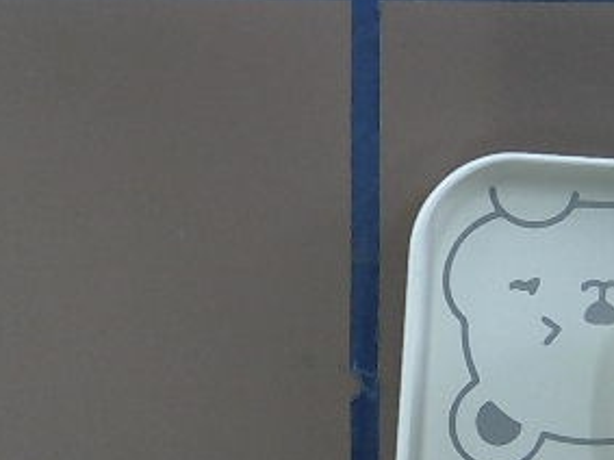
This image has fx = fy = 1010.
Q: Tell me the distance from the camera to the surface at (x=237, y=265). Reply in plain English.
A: Close to 13.5 in.
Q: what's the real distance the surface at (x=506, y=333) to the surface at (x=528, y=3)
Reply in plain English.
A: It comes to 4.5 in.
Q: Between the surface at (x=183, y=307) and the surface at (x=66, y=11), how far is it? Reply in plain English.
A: Close to 4.2 in.
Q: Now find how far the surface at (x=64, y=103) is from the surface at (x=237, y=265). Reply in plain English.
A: That's roughly 3.1 in.
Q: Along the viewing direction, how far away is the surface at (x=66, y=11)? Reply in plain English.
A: I'd estimate 13.1 in.
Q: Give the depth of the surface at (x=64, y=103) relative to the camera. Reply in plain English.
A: It's about 13.2 in away.
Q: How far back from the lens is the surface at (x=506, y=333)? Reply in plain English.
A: It's 13.9 in away.
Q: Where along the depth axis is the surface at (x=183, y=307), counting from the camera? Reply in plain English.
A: About 13.4 in.
